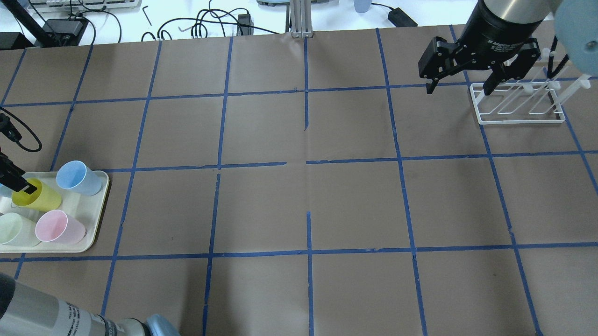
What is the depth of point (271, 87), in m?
0.992
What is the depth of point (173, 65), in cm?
105.3
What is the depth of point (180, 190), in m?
0.869
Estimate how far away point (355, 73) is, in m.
0.997
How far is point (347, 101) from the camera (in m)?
0.955
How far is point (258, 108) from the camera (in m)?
0.966
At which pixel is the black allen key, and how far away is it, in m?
(145, 7), 1.288 m
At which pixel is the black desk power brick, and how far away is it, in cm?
(396, 16), 116.6 cm
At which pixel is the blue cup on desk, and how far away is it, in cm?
(360, 6), 118.2 cm
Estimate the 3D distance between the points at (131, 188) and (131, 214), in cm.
7.2
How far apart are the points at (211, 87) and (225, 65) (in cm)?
9.5
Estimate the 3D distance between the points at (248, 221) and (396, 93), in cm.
55.8
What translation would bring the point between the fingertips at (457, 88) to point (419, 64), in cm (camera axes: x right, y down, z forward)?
-8.0, -2.6, -4.7
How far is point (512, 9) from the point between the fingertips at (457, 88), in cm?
19.2
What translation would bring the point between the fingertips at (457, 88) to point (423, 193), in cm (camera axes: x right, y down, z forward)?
5.6, 19.7, 29.4
